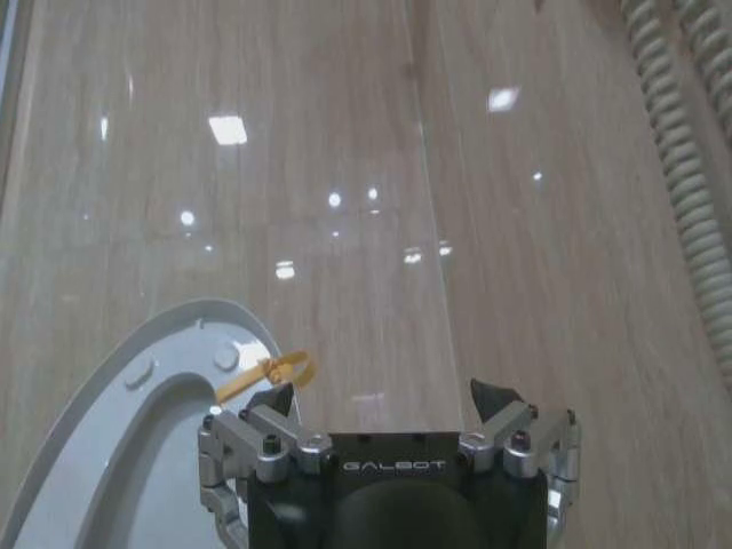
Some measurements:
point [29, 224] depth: 82.0 centimeters.
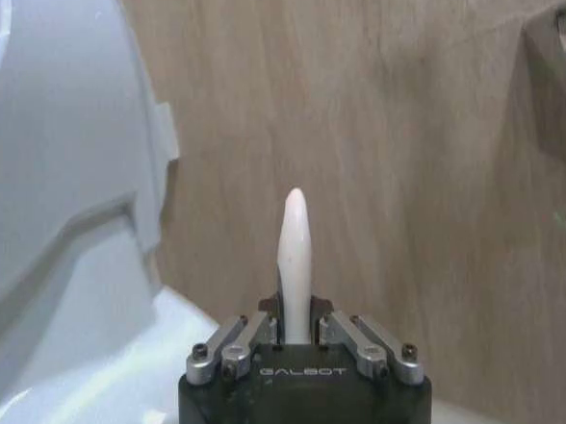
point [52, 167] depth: 21.4 centimeters.
